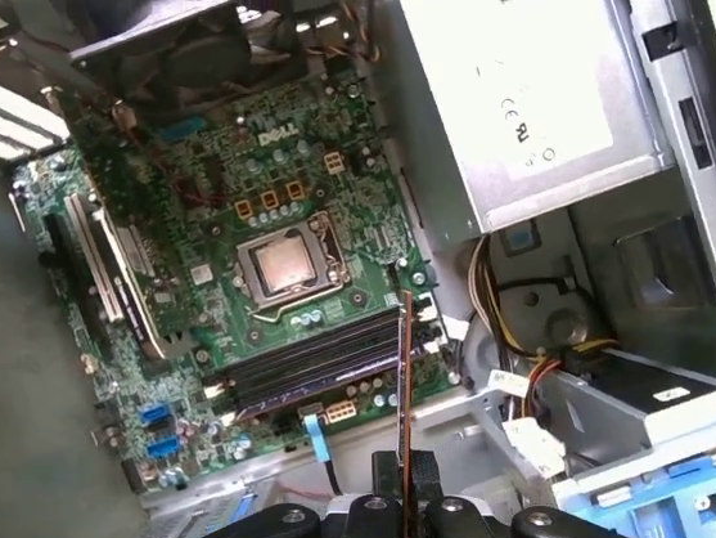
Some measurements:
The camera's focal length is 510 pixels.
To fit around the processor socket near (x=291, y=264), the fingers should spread 3 inches.
